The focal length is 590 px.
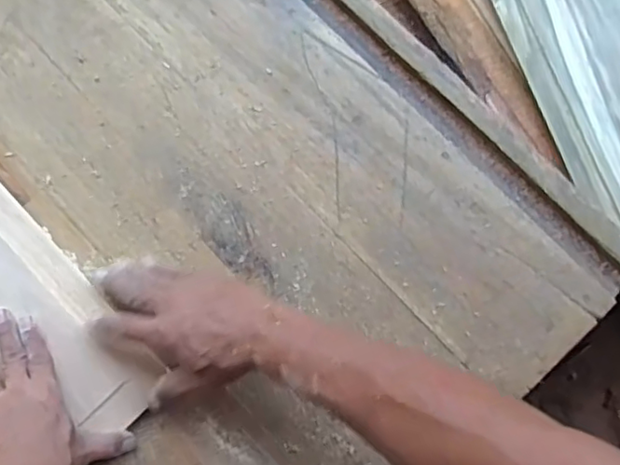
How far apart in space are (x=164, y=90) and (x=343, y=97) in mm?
180

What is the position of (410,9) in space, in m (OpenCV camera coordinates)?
(0.143, -0.322, 0.859)

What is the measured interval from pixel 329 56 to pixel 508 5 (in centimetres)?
34.6

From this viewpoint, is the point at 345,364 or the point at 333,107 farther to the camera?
the point at 333,107

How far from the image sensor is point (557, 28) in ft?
2.611

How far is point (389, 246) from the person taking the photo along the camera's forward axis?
1.878 ft

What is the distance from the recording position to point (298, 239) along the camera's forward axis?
1.868 feet

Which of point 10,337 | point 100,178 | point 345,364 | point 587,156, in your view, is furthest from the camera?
point 587,156

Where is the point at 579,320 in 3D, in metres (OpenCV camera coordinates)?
(0.247, 0.080, 0.571)

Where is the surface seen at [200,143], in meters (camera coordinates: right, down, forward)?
(-0.109, -0.089, 0.580)

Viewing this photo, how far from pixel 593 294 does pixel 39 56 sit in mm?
592

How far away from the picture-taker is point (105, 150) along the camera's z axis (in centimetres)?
57.7

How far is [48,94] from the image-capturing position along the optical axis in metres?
0.582

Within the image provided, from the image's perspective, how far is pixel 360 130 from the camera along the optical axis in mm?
589

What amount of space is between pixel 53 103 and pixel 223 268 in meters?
0.245

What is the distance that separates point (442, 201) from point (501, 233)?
2.45 inches

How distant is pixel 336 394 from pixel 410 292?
17.6cm

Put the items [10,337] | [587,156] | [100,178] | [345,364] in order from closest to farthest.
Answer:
[345,364] < [10,337] < [100,178] < [587,156]

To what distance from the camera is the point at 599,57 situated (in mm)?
781

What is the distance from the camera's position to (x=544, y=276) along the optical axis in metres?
0.579

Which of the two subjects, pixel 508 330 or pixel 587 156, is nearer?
pixel 508 330

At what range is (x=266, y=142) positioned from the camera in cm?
58.2
